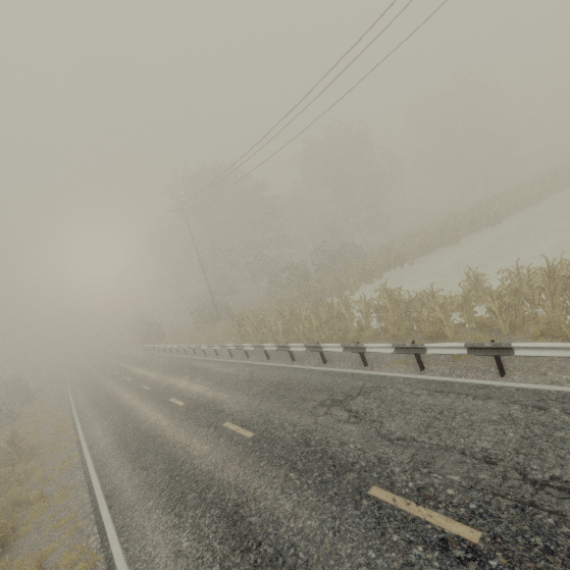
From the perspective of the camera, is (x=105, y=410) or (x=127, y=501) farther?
(x=105, y=410)

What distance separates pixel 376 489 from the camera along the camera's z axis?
539 cm

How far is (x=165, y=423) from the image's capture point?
481 inches

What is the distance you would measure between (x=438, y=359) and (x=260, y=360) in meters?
8.79

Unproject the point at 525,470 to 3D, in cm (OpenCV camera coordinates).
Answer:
(351, 271, 468)

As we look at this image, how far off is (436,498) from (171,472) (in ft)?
22.5

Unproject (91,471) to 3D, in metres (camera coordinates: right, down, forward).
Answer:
(-6.65, 6.42, 11.12)

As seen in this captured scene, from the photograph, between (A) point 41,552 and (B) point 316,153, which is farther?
(B) point 316,153

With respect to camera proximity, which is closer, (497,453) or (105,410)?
(497,453)

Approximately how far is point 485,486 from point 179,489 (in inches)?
260

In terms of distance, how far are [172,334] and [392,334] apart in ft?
102

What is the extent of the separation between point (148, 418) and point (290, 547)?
411 inches

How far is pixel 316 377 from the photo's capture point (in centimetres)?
1087

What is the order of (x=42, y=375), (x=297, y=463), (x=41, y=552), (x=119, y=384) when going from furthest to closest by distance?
(x=42, y=375) → (x=119, y=384) → (x=41, y=552) → (x=297, y=463)

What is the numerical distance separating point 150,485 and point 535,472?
8590mm

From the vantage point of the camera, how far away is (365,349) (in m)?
10.0

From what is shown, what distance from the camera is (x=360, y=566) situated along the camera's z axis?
4.32 metres

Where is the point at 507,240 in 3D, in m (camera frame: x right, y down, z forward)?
(14.78, -2.95, 21.64)

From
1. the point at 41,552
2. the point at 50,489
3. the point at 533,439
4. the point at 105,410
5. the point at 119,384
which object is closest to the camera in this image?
the point at 533,439
